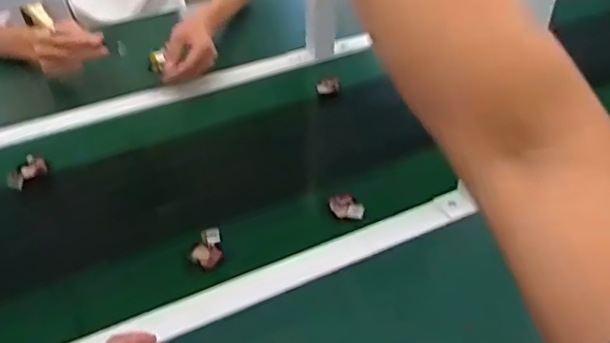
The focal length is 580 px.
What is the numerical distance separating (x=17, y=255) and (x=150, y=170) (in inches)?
8.43

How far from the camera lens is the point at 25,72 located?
1143mm

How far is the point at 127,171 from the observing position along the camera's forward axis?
86.3 centimetres

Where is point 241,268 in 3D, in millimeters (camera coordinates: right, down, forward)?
(-98, 150, 896)

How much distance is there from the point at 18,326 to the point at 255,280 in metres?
0.333

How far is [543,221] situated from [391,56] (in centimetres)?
12.3

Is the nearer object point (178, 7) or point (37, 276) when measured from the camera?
point (37, 276)

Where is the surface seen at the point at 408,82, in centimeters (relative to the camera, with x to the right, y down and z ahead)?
(5.9, -5.1, 33.2)

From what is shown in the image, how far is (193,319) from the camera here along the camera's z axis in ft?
2.055

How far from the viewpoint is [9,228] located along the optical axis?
0.772 m

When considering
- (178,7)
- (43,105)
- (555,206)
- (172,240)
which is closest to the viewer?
(555,206)

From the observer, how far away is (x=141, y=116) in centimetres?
87.3

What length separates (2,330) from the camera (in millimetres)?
733

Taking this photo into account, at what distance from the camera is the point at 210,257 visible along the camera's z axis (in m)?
0.675

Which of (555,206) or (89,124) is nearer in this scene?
(555,206)

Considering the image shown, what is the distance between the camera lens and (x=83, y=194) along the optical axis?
0.833 meters

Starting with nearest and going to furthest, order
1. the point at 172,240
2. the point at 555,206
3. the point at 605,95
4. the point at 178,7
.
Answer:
the point at 555,206 < the point at 172,240 < the point at 178,7 < the point at 605,95

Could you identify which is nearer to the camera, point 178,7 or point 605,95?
point 178,7

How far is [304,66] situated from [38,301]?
50.6 centimetres

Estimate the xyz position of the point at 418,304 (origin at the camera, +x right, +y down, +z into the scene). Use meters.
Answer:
(0.126, 0.146, 0.640)

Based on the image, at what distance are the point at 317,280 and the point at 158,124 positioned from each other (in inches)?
14.87

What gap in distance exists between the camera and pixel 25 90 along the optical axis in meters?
1.154

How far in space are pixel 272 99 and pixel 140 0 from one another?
485 mm
